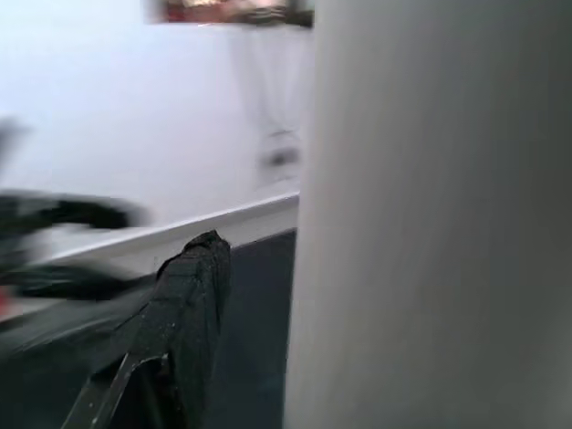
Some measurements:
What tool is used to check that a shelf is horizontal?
A spirit level
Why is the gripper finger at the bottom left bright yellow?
It isn't yellow; the gripper finger at the bottom left is black.
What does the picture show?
A blurry close-up shows a black gripper finger at the lower left, a large pale grey surface filling the right side, and a white area with dark shapes behind.
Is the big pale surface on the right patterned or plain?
It looks plain and smooth, with no visible pattern.
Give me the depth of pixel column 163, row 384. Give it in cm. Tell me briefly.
From the lens, pixel column 163, row 384 is about 6.1cm away.
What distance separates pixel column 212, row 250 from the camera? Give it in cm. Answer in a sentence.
The range from the camera to pixel column 212, row 250 is 9.2cm.
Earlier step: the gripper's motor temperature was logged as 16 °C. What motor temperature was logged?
16 °C
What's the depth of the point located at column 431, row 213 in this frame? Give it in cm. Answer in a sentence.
Relative to the camera, the point located at column 431, row 213 sits at a depth of 3.8cm.
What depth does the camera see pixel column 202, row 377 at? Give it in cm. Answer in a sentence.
The estimated depth of pixel column 202, row 377 from the camera is 7.3cm.
